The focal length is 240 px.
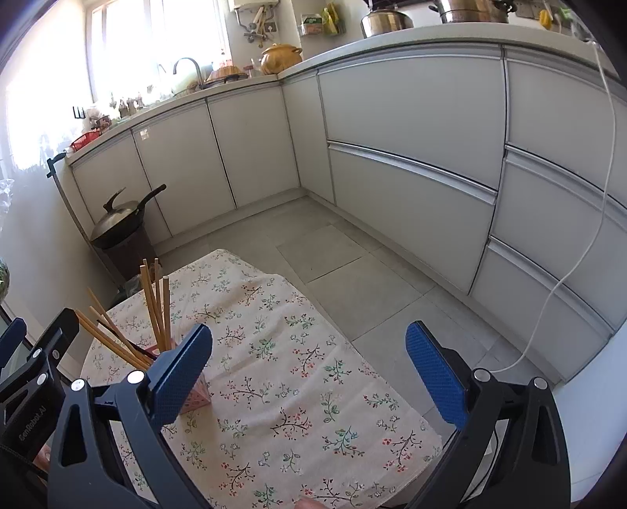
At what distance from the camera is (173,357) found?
0.079 m

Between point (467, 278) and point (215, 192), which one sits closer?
point (467, 278)

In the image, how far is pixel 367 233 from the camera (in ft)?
3.472

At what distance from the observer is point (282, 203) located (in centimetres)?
144.0

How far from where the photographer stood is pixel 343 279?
2.860ft

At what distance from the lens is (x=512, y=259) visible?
413mm

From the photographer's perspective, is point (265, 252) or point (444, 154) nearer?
point (444, 154)

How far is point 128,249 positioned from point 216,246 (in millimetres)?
472

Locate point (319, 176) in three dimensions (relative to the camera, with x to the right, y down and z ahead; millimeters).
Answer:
(50, -407, 1150)

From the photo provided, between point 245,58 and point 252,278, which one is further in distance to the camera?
point 245,58

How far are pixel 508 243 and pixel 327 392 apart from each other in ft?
1.622

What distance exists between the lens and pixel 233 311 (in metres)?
0.467

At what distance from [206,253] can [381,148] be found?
96.2 cm

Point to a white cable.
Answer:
(580, 260)

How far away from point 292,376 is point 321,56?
96.5 cm

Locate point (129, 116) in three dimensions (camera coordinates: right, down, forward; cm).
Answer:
(-125.9, -99.8, 110.3)

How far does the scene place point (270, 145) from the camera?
121.0cm

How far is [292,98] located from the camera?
1.022 metres

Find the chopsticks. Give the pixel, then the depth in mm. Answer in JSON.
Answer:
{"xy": [157, 309], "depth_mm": 262}
